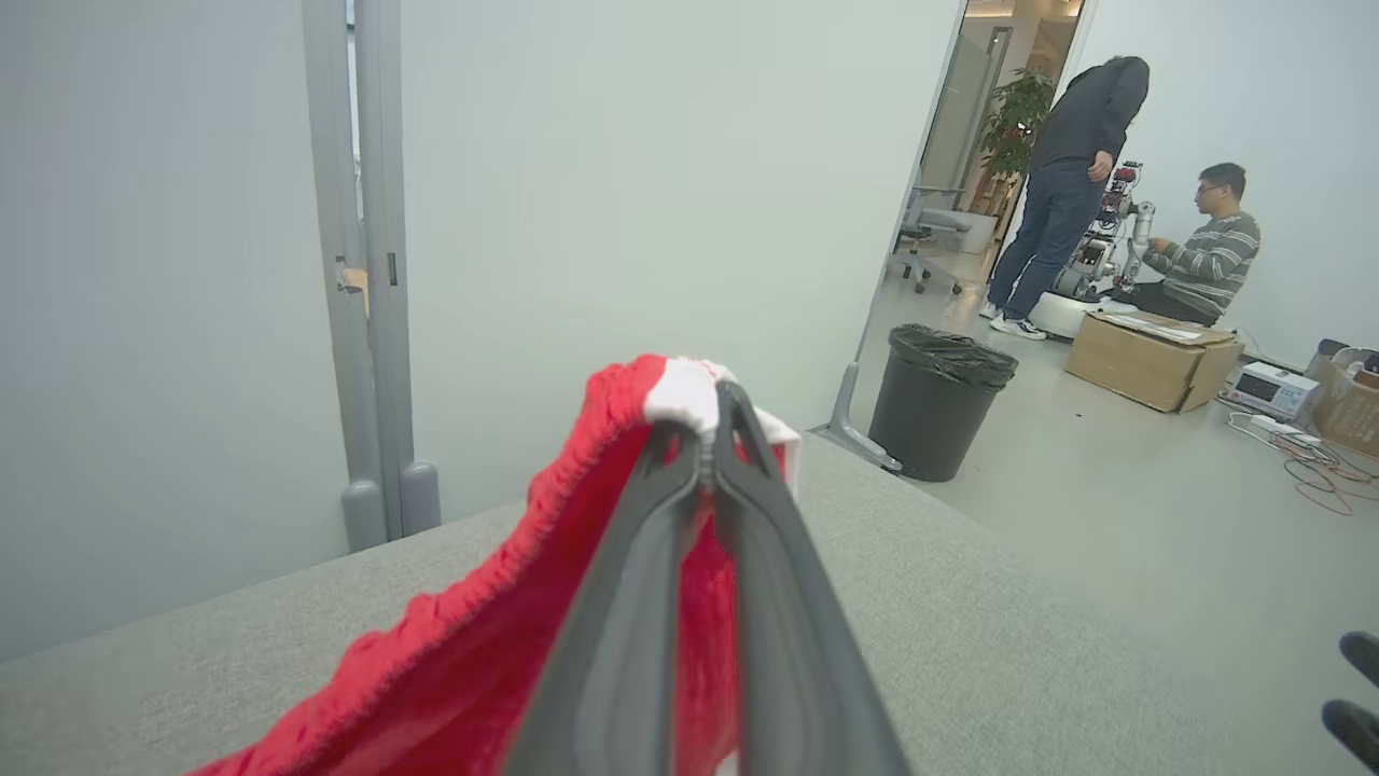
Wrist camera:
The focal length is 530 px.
Find the distance between the black bin located at (937, 400) and the cardboard box located at (1147, 360). In feet, please.
Answer:
6.2 feet
Which of these two is further from the camera: the cardboard box located at (1147, 360), the black bin located at (937, 400)?
Answer:
The cardboard box
the black bin located at (937, 400), width
In feet, please.
Answer:
0.8 feet
